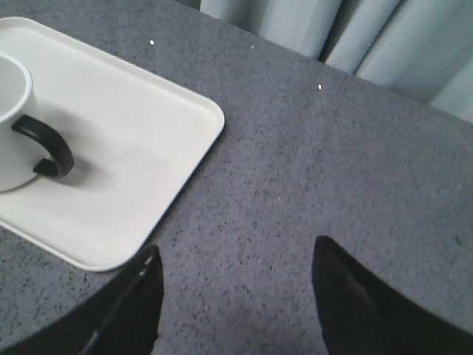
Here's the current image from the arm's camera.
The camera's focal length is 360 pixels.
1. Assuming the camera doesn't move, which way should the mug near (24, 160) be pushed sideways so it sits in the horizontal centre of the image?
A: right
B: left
A
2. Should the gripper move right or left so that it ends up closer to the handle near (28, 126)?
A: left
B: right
A
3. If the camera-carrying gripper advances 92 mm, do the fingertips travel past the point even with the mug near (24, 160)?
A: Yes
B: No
B
